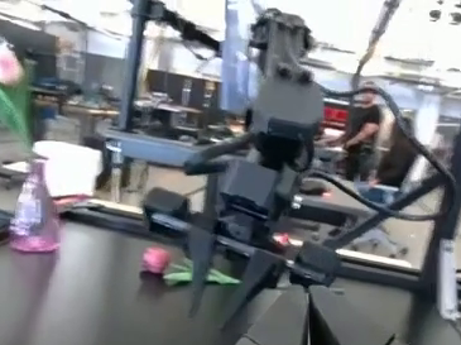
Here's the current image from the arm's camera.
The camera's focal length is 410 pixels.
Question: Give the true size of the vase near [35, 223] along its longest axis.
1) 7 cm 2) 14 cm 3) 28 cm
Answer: 2

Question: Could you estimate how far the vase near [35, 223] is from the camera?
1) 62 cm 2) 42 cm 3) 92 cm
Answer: 1

